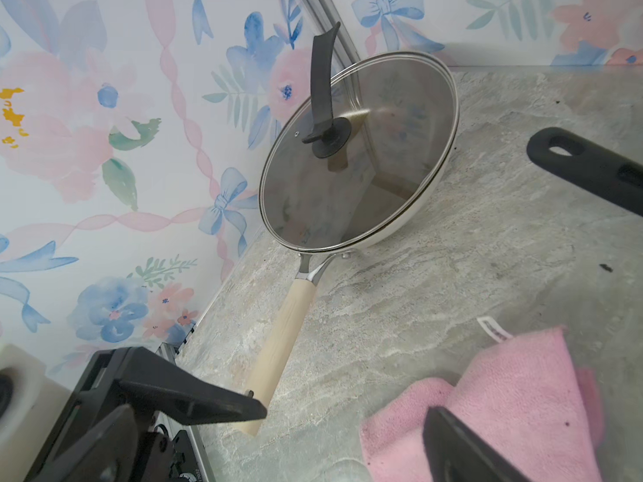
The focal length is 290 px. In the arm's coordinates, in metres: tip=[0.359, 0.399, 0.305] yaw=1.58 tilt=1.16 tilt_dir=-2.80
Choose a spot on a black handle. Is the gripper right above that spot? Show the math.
Black handle: pixel (630, 195)
Going straight down, the gripper lands at: (462, 449)
Gap right in the picture ~ 0.167 m
Gap up in the picture ~ 0.136 m
Picture right, in the arm's axes = (cos(yaw), sin(yaw)) = (cos(1.58), sin(1.58)) = (-0.009, 1.000)
Picture up, in the arm's axes = (-sin(yaw), cos(yaw)) = (-1.000, -0.009)
Move = gap right * picture right + gap up * picture up = 0.167 * (-0.009, 1.000) + 0.136 * (-1.000, -0.009) = (-0.138, 0.166) m
Goal = tip + move = (0.359, 0.399) + (-0.138, 0.166) = (0.221, 0.565) m
Distance to move = sqrt((-0.138)**2 + 0.166**2) = 0.216 m
Lined up (within 0.02 m)? 0.216 >= 0.02, so no
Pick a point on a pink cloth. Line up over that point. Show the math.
Pink cloth: pixel (520, 396)
Going straight down, the gripper lands at: (462, 449)
Gap right in the picture ~ 0.062 m
Gap up in the picture ~ 0.032 m
Picture right, in the arm's axes = (cos(yaw), sin(yaw)) = (cos(1.58), sin(1.58)) = (-0.009, 1.000)
Picture up, in the arm's axes = (-sin(yaw), cos(yaw)) = (-1.000, -0.009)
Move = gap right * picture right + gap up * picture up = 0.062 * (-0.009, 1.000) + 0.032 * (-1.000, -0.009) = (-0.033, 0.062) m
Goal = tip + move = (0.359, 0.399) + (-0.033, 0.062) = (0.326, 0.461) m
Distance to move = sqrt((-0.033)**2 + 0.062**2) = 0.070 m
Already lined up (within 0.02 m)? 0.070 >= 0.02, so no
